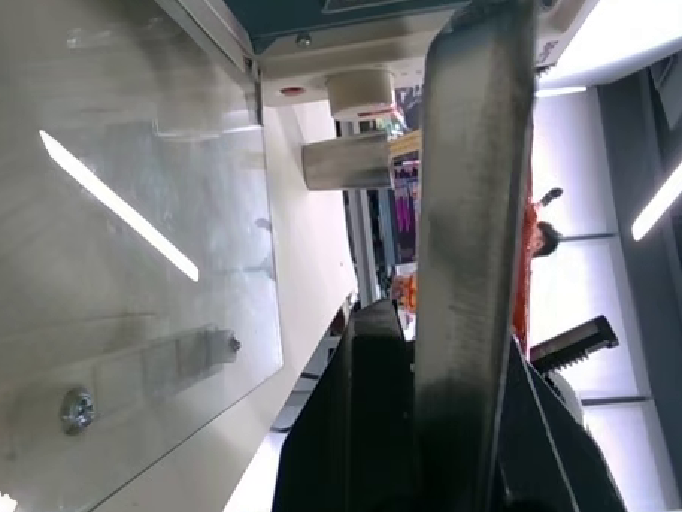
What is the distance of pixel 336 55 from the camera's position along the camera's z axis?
333mm

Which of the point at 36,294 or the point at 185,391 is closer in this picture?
the point at 36,294

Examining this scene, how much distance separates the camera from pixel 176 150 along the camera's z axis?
228mm

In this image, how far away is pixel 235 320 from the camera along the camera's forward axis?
0.899ft

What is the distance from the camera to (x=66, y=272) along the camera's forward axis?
16.7cm

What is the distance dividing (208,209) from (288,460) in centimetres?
20.3

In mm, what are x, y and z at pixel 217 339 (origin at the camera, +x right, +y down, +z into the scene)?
(-53, 36, 254)

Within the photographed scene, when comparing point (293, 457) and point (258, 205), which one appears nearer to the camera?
point (293, 457)

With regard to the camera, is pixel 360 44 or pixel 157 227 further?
pixel 360 44

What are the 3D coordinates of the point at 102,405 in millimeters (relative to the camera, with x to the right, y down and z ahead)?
(-71, 45, 177)

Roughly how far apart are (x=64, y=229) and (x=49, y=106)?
34mm

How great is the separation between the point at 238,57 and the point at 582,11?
6.83 inches

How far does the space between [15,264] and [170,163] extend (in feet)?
0.274

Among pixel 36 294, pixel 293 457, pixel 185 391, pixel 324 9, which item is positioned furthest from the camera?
pixel 324 9

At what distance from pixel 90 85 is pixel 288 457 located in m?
0.157

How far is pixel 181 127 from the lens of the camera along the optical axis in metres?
0.234

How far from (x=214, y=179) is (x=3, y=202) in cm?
11.9

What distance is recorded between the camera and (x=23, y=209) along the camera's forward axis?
0.155 m

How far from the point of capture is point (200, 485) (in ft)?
0.768

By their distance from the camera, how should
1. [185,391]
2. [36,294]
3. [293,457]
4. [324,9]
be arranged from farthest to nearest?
[324,9] > [185,391] > [36,294] > [293,457]

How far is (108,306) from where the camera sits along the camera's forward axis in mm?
182

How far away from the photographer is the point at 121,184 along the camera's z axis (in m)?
0.193

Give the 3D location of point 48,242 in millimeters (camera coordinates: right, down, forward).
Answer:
(-79, -4, 162)
